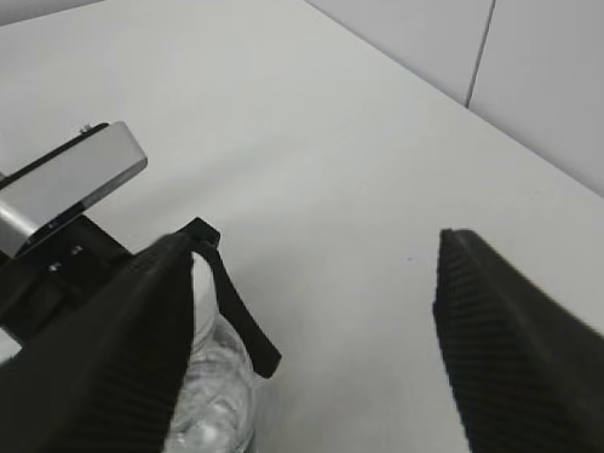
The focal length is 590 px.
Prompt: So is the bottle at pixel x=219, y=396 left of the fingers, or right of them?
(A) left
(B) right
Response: A

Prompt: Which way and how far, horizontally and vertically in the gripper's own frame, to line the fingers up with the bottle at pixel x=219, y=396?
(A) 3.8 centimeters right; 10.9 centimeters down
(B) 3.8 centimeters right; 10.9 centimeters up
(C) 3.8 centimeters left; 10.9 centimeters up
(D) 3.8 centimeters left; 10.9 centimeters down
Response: D

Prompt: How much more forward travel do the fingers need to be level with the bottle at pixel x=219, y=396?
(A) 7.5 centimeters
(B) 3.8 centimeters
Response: A

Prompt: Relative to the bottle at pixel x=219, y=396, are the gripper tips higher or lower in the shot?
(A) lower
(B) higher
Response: B

